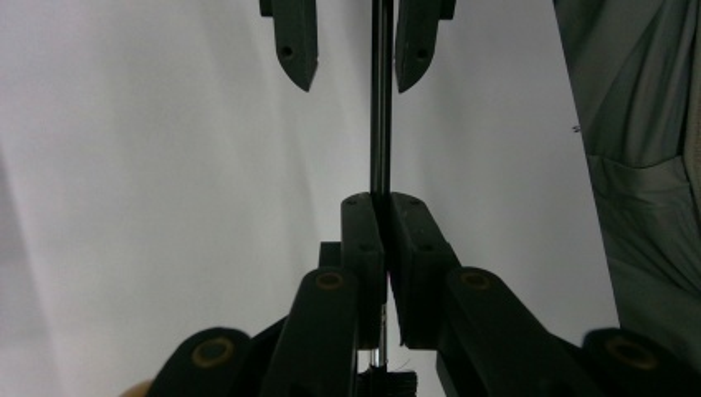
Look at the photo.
If I'm looking through this camera, how far away is pixel (252, 86)?
Answer: 172 mm
Give the depth of pixel (17, 257) relative to the camera.
Answer: 177 mm
What's the camera depth reading for pixel (248, 215)?
Answer: 172 mm
camera to pixel (480, 85) distance pls
Answer: 168 mm
Distance from camera to pixel (667, 338): does it exceed 400 mm?
Answer: no
Estimate the camera's range to pixel (270, 129).
Answer: 172 mm
For this image, is pixel (66, 220) less than 100 mm away from the camera?
Answer: no
